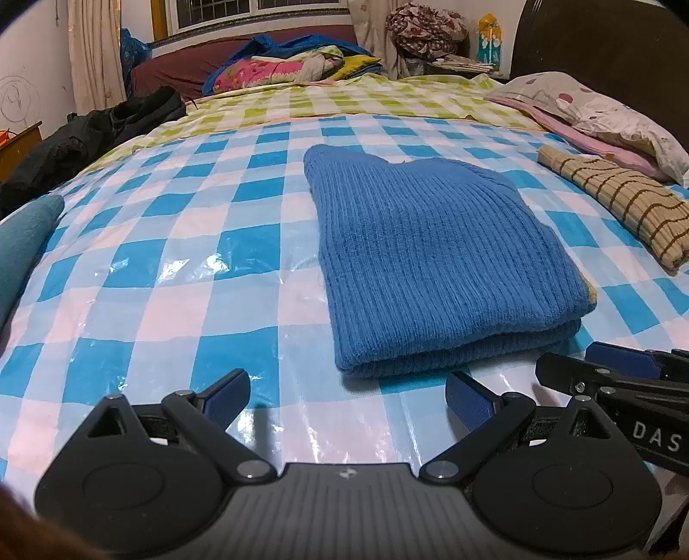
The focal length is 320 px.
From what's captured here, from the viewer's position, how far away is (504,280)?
17.0 cm

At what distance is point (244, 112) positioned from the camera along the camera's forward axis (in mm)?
667

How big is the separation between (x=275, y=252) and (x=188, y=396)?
17.2 cm

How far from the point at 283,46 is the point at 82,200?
176.5cm

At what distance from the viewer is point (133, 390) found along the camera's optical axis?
166mm

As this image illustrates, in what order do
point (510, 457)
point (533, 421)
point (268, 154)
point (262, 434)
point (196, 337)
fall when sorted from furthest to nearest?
point (268, 154), point (196, 337), point (262, 434), point (533, 421), point (510, 457)

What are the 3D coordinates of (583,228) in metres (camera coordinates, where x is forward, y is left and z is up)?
(0.286, -0.267, 0.081)

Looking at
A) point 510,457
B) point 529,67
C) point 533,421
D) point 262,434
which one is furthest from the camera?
point 529,67

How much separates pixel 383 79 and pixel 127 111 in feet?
3.006

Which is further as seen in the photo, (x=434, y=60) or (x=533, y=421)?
(x=434, y=60)

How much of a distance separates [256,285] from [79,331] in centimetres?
15.9

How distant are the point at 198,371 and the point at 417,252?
152 millimetres

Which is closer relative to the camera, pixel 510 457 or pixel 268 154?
pixel 510 457

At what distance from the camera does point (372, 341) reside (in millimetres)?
159

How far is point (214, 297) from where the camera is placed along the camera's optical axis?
0.224m

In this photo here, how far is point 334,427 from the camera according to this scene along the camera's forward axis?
0.512 ft

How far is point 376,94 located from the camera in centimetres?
79.8

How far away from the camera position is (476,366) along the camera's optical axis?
0.179 m

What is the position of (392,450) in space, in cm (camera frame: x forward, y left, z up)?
(14.6, -2.2, -7.4)

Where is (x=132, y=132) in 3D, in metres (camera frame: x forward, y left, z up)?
(0.695, 0.632, 0.496)

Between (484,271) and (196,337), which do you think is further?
(196,337)

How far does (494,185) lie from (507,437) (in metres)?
0.217

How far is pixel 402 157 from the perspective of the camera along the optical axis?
0.412 metres
